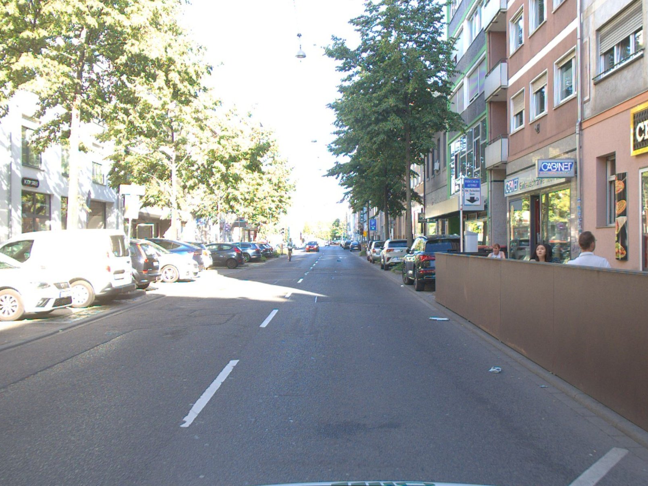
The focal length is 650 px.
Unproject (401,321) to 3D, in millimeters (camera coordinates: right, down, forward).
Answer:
(1451, 1411, 12244)

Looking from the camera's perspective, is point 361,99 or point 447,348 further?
point 361,99

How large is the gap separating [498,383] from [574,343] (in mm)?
958

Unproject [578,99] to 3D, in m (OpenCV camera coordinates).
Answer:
(7.20, -3.87, 18.24)

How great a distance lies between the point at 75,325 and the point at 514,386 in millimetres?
8960

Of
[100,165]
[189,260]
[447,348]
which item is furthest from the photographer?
[100,165]

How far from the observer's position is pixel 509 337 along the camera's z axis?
981cm

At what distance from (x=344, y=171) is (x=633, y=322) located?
3678 cm

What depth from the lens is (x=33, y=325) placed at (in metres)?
12.7

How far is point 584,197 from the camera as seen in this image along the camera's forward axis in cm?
1732

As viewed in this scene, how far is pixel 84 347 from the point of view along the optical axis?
32.7 ft

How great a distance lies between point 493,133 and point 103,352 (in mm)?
22104

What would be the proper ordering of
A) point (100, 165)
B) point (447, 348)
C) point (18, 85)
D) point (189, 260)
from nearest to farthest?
1. point (447, 348)
2. point (18, 85)
3. point (189, 260)
4. point (100, 165)

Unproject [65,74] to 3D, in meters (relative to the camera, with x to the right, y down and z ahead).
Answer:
(-7.06, -4.39, 18.09)

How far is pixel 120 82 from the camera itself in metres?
19.6

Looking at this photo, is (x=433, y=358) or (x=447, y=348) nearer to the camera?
(x=433, y=358)

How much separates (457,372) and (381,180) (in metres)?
33.1

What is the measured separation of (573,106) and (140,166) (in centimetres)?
2033

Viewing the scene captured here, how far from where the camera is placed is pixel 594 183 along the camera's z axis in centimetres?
1704

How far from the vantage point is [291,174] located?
6342cm

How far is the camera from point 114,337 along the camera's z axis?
1101 centimetres

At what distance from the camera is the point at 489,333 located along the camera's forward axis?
10.8 m

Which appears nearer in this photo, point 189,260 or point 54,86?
point 54,86
